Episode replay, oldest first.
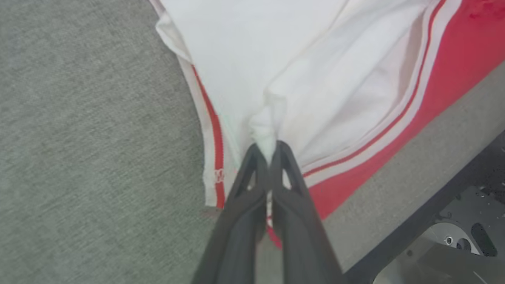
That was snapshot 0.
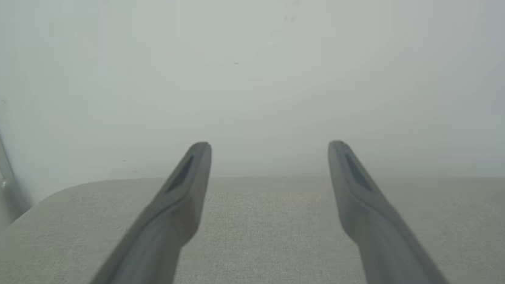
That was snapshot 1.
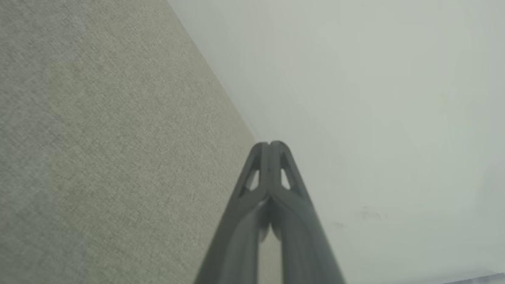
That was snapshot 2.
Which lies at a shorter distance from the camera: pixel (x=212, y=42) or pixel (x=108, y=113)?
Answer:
pixel (x=108, y=113)
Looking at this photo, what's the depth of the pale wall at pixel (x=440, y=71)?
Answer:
59.1 cm
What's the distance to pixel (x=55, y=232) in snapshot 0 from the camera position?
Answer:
13.2 cm
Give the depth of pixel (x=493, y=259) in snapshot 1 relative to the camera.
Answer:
30.5 cm
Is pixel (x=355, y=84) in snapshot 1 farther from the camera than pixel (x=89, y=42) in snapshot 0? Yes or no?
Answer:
yes
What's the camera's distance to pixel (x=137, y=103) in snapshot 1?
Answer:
67.3 cm
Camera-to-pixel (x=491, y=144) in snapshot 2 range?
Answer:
68.1 cm
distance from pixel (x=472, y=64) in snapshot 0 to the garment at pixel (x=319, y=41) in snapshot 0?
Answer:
11.8 cm
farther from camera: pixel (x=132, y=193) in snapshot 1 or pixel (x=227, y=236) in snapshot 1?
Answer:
pixel (x=132, y=193) in snapshot 1
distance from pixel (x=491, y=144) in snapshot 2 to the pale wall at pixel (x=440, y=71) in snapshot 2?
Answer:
26.9 cm
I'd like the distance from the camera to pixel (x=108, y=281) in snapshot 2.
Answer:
18.4 cm
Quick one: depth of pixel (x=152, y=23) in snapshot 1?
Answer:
59.7 cm
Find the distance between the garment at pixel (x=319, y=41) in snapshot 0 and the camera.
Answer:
13.1 cm
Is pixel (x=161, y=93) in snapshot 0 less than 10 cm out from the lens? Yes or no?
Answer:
no
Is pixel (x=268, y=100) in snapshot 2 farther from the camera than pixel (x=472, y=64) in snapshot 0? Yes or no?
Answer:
yes
